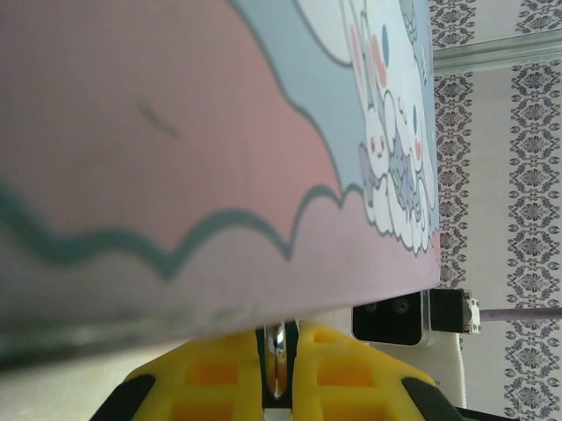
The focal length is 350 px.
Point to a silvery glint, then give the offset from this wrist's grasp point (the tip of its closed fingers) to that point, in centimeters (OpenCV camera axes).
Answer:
(279,346), offset (0.0, -0.6, -2.1)

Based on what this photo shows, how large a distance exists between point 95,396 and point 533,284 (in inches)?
26.29

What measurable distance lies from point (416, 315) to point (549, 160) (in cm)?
57.8

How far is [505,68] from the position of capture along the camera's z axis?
0.641m

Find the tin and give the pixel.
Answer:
[176,132]

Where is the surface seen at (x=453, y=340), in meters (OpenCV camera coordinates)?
(0.096, 0.069, 0.184)

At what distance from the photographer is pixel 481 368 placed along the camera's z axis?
574mm

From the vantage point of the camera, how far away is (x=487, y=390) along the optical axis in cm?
56.5

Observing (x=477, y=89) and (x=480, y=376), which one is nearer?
(x=480, y=376)

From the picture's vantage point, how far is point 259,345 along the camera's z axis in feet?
0.250

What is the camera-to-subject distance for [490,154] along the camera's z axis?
0.628 m

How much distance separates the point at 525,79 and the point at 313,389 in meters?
0.772

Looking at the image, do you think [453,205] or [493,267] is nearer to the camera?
[493,267]

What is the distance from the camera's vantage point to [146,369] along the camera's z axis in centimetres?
6.6

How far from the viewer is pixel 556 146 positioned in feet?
1.916

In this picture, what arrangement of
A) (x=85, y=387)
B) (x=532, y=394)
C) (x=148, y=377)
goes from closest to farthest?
(x=148, y=377) < (x=85, y=387) < (x=532, y=394)

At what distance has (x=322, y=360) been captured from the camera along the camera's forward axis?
71 mm

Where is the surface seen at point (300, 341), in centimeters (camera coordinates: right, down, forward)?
(0.6, 2.8, 7.6)

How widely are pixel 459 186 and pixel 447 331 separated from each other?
1.760ft
